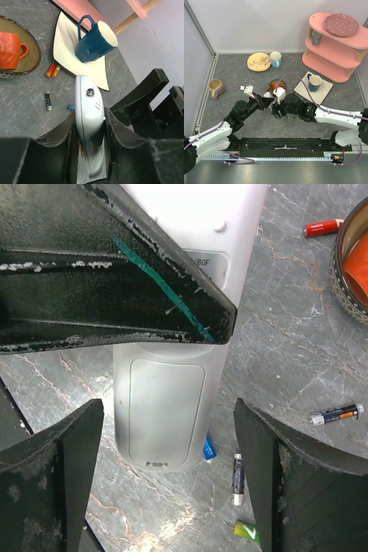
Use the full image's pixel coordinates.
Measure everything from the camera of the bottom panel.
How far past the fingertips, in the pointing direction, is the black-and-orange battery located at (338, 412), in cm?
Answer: 4.6 cm
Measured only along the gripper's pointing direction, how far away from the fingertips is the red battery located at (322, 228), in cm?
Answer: 18.7 cm
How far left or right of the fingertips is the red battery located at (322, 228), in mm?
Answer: 142 mm to the right
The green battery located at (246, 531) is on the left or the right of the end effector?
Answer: right
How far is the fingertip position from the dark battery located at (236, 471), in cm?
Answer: 13.8 cm
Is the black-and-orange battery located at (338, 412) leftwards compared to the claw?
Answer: no
